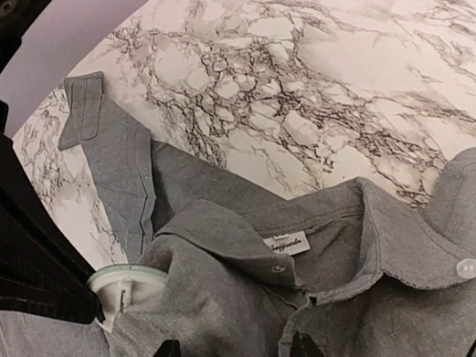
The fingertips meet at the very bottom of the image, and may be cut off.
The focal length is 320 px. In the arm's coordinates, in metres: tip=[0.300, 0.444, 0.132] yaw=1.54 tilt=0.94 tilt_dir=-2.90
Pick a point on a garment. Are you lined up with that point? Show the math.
Garment: pixel (411, 299)
Spot straight below the gripper: (252, 349)
Error right in the picture ~ 0.076 m
Error up in the picture ~ 0.016 m
Picture right, in the arm's axes = (cos(yaw), sin(yaw)) = (cos(1.54), sin(1.54)) = (0.031, 1.000)
Picture up, in the arm's axes = (-sin(yaw), cos(yaw)) = (-1.000, 0.031)
Move = error right * picture right + error up * picture up = 0.076 * (0.031, 1.000) + 0.016 * (-1.000, 0.031) = (-0.014, 0.076) m
Target = tip + move = (0.300, 0.444) + (-0.014, 0.076) = (0.286, 0.520) m
Length of the move = sqrt((-0.014)**2 + 0.076**2) = 0.077 m
Lined up (within 0.02 m)? 0.077 >= 0.02, so no
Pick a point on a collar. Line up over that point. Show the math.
Collar: pixel (401, 246)
Spot straight below the gripper: (252, 349)
Error right in the picture ~ 0.069 m
Error up in the picture ~ 0.042 m
Picture right, in the arm's axes = (cos(yaw), sin(yaw)) = (cos(1.54), sin(1.54)) = (0.031, 1.000)
Picture up, in the arm's axes = (-sin(yaw), cos(yaw)) = (-1.000, 0.031)
Move = error right * picture right + error up * picture up = 0.069 * (0.031, 1.000) + 0.042 * (-1.000, 0.031) = (-0.040, 0.070) m
Target = tip + move = (0.300, 0.444) + (-0.040, 0.070) = (0.260, 0.514) m
Length of the move = sqrt((-0.040)**2 + 0.070**2) = 0.081 m
Lined up to begin with (within 0.02 m)? 0.081 >= 0.02, so no
